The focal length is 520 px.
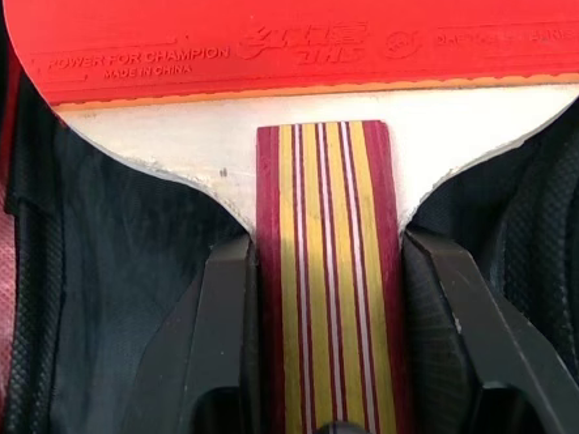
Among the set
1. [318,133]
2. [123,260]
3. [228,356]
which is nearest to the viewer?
[228,356]

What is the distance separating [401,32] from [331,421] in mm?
75

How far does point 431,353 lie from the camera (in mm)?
71

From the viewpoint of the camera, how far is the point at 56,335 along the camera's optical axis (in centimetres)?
12.1

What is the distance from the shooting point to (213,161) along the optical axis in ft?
0.32

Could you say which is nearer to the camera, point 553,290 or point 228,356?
point 228,356

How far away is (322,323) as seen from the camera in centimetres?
8.0

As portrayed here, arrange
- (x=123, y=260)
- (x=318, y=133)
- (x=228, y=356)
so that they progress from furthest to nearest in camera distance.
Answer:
1. (x=123, y=260)
2. (x=318, y=133)
3. (x=228, y=356)

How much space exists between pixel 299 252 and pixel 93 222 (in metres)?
0.07

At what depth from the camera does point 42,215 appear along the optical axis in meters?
0.13

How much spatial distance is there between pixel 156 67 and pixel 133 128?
0.048 ft

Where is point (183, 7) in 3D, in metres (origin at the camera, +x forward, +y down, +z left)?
(0.108, -0.045, 0.023)

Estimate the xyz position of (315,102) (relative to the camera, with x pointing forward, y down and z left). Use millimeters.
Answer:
(101, -23, -5)

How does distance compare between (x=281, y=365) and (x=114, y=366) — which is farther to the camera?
(x=114, y=366)

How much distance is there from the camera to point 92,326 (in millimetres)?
122

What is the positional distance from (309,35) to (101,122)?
46 mm

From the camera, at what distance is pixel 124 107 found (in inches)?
4.12

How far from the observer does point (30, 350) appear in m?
0.12

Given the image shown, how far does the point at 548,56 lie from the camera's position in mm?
102

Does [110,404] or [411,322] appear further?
[110,404]

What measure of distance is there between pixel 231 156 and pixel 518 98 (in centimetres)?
5.7

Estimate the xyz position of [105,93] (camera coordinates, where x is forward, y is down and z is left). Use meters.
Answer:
(0.106, -0.026, 0.038)

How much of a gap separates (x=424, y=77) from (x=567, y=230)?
4.4 centimetres
